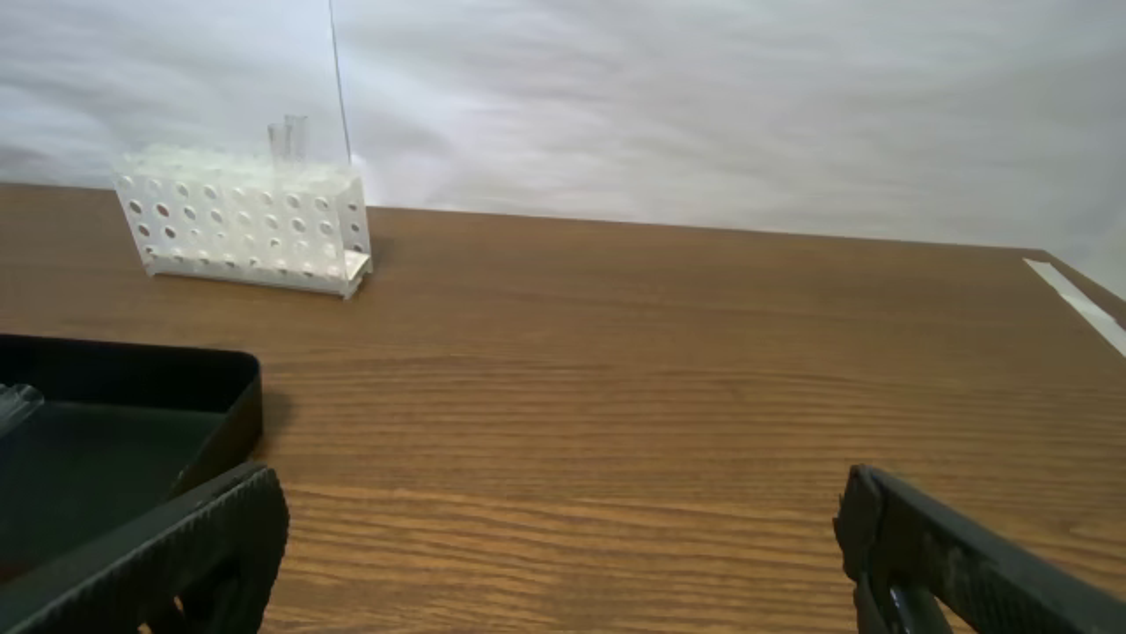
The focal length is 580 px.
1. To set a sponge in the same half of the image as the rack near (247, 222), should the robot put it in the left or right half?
Left.
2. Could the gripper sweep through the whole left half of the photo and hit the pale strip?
No.
